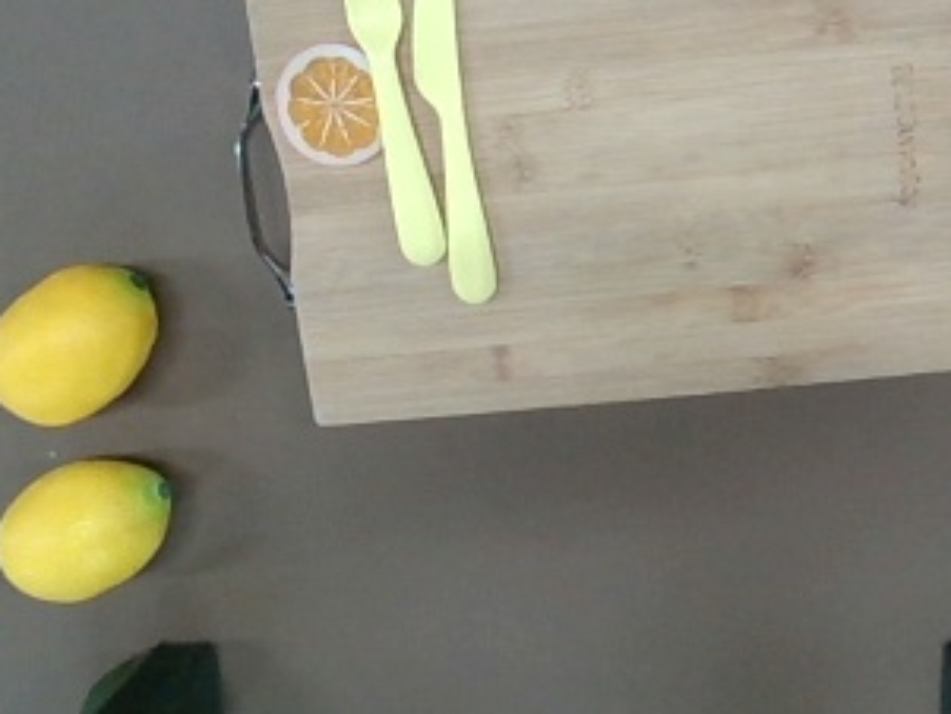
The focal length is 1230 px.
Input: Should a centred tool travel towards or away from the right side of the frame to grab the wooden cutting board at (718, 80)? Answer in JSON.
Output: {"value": "towards"}
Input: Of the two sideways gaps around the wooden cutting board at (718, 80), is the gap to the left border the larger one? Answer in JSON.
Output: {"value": "yes"}
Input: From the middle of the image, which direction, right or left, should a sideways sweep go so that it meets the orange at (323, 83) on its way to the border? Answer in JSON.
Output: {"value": "left"}
